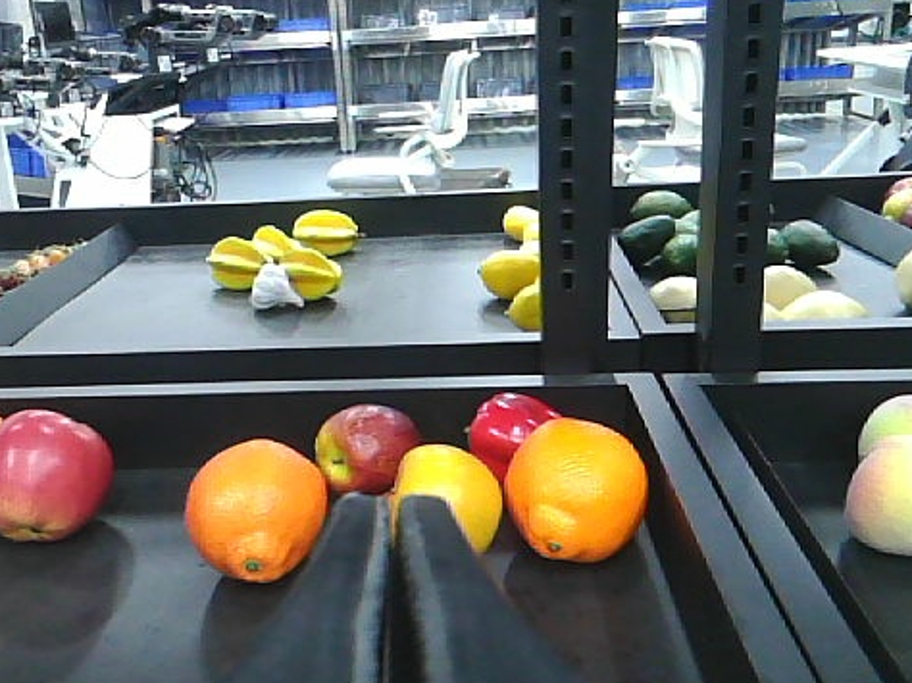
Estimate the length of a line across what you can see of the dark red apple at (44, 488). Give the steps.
Physical span ≈ 9.2 cm
Opposite edges: (44, 410), (44, 539)
Span in pixels = 539 - 410 = 129 px
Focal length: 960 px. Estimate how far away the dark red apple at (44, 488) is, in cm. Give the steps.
Distance = focal length * physical span / span in pixels = 960 * 9.2 / 129 = 68.5 cm
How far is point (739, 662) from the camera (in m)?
0.463
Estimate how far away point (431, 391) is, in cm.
77.7
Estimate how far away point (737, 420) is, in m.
0.748
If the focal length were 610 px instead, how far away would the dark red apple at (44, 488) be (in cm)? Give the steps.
Distance = focal length * physical span / span in pixels = 610 * 9.2 / 129 = 43.5 cm
